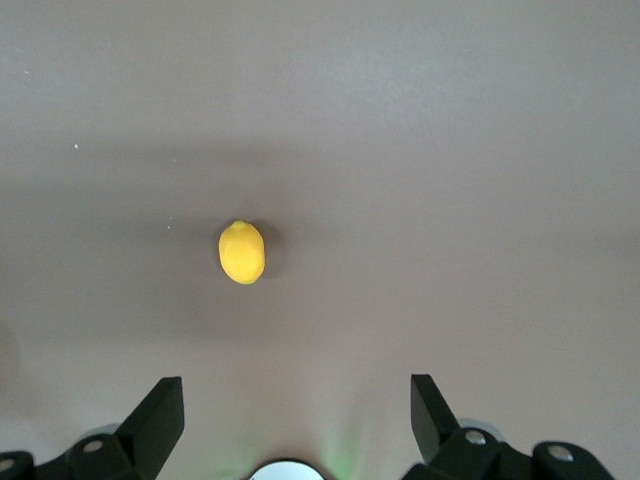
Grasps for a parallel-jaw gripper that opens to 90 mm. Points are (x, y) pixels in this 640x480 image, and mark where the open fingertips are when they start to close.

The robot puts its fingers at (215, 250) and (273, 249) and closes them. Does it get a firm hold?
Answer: Yes

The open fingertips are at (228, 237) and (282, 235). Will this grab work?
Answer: No

